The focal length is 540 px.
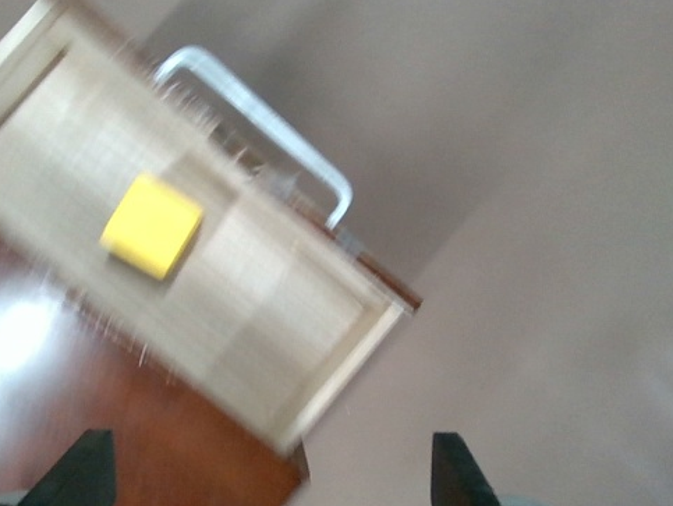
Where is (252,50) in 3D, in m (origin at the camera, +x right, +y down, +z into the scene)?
(-0.082, -0.198, 0.526)

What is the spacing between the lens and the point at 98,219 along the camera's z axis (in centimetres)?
40.8

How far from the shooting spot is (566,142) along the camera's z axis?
0.581 m

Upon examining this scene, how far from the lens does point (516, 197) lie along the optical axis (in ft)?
1.890

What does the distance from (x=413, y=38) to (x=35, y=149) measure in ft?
1.207

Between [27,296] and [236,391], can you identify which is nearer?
[27,296]

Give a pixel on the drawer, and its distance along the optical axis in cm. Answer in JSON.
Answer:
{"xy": [276, 321], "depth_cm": 43.3}

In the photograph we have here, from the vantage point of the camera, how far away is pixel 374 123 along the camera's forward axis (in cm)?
54.9

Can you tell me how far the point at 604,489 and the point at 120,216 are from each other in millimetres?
588

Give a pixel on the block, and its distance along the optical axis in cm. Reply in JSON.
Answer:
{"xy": [152, 227], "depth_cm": 36.4}

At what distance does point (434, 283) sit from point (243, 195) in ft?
0.791

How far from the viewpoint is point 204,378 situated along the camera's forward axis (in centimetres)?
42.4

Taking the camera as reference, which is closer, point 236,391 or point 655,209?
point 236,391

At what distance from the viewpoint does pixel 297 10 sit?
20.84 inches

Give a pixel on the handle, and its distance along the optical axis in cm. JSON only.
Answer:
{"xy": [276, 128], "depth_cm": 53.5}

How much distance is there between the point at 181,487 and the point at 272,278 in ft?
0.549

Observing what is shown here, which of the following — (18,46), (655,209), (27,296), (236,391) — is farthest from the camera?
(655,209)

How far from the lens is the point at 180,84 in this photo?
1.697 ft

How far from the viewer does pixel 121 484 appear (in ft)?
1.062

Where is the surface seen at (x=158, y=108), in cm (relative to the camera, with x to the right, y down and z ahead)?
(-13.4, -10.9, 39.8)
